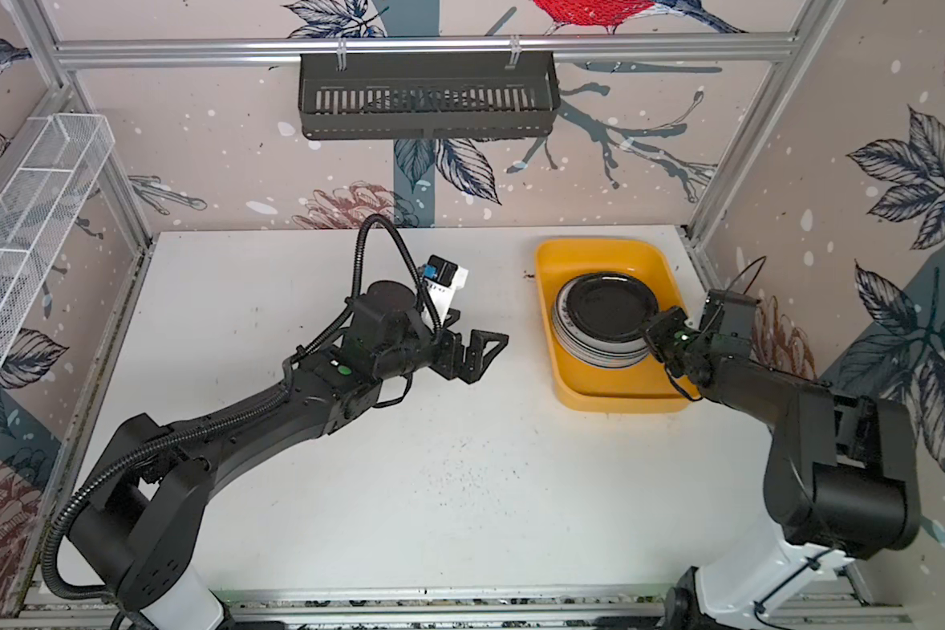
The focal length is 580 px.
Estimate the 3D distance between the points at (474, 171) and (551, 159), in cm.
15.1
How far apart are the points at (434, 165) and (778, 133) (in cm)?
60.6
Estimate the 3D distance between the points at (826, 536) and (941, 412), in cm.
36.9
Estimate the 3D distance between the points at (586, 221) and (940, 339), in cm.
63.8
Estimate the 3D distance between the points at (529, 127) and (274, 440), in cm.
63.9
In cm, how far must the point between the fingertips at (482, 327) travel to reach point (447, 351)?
10.6
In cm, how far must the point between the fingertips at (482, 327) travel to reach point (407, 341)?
14.6
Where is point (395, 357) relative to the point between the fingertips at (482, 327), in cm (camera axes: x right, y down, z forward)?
-12.2, 2.6, -11.7
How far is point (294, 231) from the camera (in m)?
1.247
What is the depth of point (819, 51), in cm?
92.6
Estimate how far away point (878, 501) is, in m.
0.475
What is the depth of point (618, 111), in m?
1.061
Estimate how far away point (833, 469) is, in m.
0.488
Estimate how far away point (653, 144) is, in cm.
111.7
